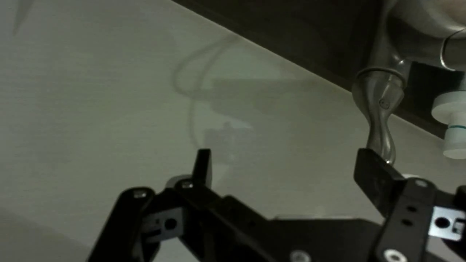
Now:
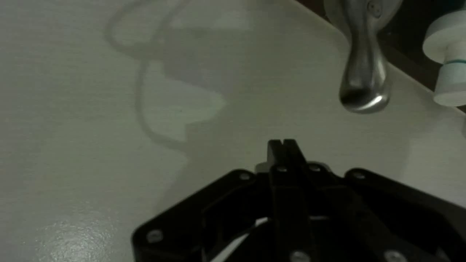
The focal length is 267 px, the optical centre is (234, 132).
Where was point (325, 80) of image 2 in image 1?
[358, 137]
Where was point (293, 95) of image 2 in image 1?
[334, 149]
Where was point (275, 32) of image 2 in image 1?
[318, 105]
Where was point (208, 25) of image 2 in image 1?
[270, 104]
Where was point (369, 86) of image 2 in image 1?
[380, 156]
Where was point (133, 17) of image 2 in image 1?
[222, 103]
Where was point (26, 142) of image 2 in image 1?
[158, 186]
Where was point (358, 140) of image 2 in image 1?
hidden
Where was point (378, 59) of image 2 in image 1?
[386, 139]
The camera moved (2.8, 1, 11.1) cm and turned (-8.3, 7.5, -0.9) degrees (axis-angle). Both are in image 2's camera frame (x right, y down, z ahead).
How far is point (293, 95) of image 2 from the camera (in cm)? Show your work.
Match in image 1: (334, 149)
Lens distortion: small
Corrected for the turn = (334, 149) rotated by (8.3, -7.5, 0.9) degrees = (296, 112)
Parallax in y = 112 - 95 = 17 px
Pixels from centre = 112 - 132 = -20 px
Depth = (focal length · move down - pixels from centre · move ahead) / parallax = (267 · 1 - (-20) · 11.1) / 17 = (267 - (-222)) / 17 = 489 / 17 = 28.8 cm
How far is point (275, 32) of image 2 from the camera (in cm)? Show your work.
Match in image 1: (318, 105)
Lens distortion: small
Corrected for the turn = (318, 105) rotated by (8.3, -7.5, 0.9) degrees = (283, 68)
Parallax in y = 68 - 32 = 36 px
Pixels from centre = 68 - 132 = -64 px
Depth = (focal length · move down - pixels from centre · move ahead) / parallax = (267 · 1 - (-64) · 11.1) / 36 = (267 - (-710.4)) / 36 = 977.4 / 36 = 27.1 cm
